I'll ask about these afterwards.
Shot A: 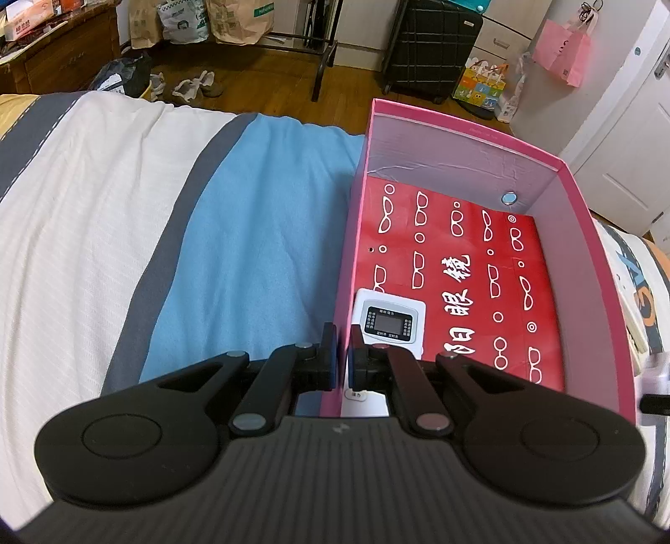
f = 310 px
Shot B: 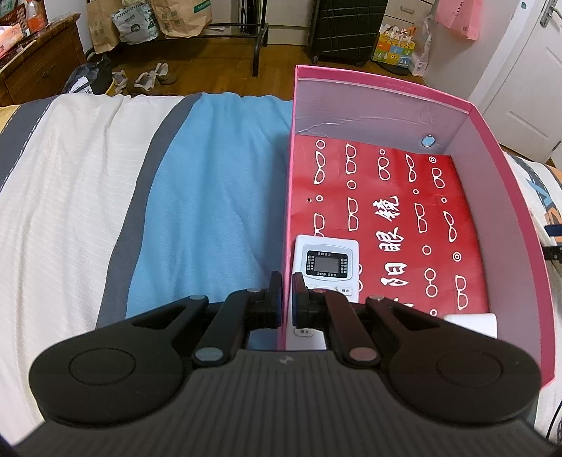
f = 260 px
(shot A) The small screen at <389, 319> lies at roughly 0.221 metres from the camera.
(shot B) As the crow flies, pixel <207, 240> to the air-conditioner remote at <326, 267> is 0.109 metres.
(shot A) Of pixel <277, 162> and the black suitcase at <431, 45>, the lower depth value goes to pixel <277, 162>.
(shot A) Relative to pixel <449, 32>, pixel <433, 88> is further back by 0.249 metres.
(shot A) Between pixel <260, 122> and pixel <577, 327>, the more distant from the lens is pixel <260, 122>.
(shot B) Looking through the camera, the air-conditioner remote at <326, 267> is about 0.193 metres away.
